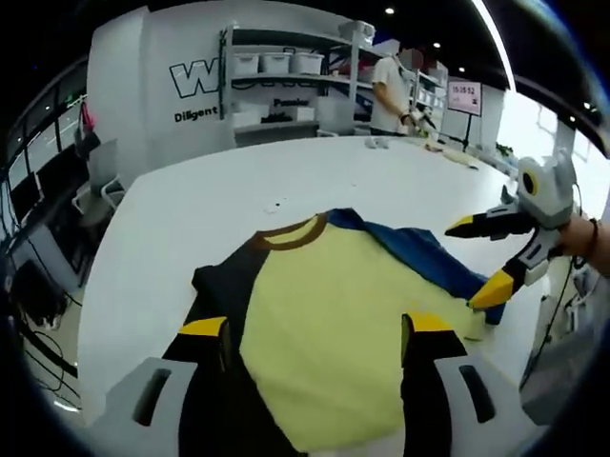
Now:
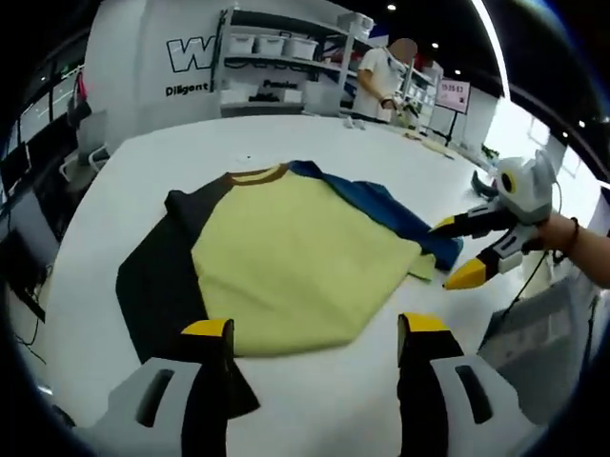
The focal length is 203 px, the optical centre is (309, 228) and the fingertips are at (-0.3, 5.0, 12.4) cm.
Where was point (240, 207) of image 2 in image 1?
[281, 279]
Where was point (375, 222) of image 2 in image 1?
[426, 281]
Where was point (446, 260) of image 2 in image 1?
[496, 315]
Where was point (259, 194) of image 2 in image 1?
[300, 259]
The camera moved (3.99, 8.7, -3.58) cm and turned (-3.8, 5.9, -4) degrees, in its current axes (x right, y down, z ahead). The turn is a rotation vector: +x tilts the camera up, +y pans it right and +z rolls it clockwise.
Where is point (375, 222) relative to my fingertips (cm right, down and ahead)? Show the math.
Match in image 1: (426, 281)
Lens distortion: too large to triangulate
Estimated depth ≈ 33.0 cm
Right of the camera ≈ 11.1 cm
Down from the camera ≈ -1.0 cm
Offset = (right, down, depth) - fingertips = (11.1, -1.0, 33.0) - (-0.3, 5.0, 12.4) = (11.4, -6.0, 20.6) cm
Between the fingers? no
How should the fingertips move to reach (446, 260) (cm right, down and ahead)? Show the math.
Match in image 1: (496, 315)
Lens distortion: too large to triangulate
Estimated depth ≈ 25.7 cm
Right of the camera ≈ 21.1 cm
Down from the camera ≈ 5.0 cm
Offset = (right, down, depth) - fingertips = (21.1, 5.0, 25.7) - (-0.3, 5.0, 12.4) = (21.4, 0.0, 13.3) cm
Between the fingers? no
